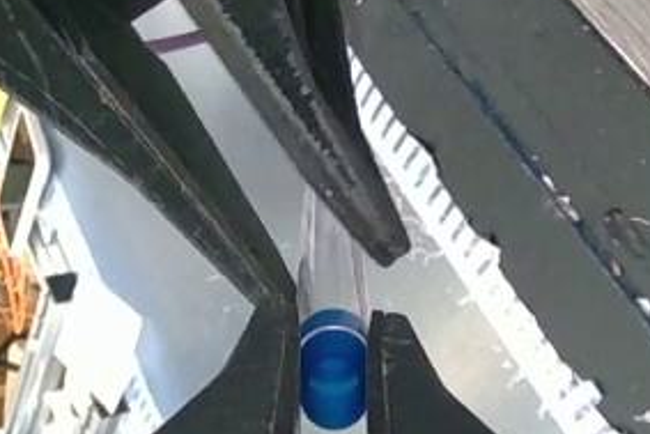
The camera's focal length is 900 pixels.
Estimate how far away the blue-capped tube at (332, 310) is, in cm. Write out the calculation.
Physical size ≈ 1.1 cm
Edge pixels: (299, 310), (366, 310)
Size in the image = 366 - 299 = 67 px
Depth = focal length · physical size / size in the image = 900 · 1.1 / 67 = 14.8 cm
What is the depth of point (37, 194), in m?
0.827
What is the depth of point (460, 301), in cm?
42.0
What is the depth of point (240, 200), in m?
0.174
